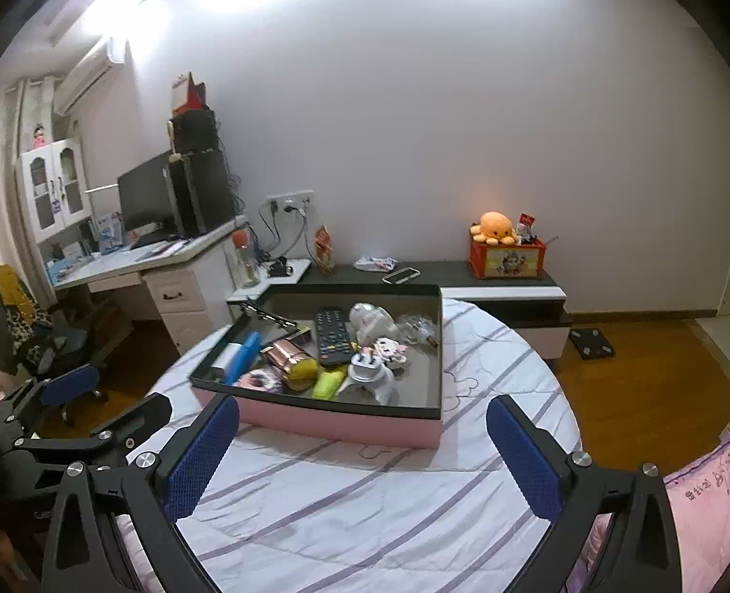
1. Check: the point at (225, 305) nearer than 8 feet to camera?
Yep
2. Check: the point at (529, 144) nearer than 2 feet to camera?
Nope
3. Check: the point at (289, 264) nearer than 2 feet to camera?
Nope
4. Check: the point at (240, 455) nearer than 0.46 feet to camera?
Nope
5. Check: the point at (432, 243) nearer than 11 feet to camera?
Yep
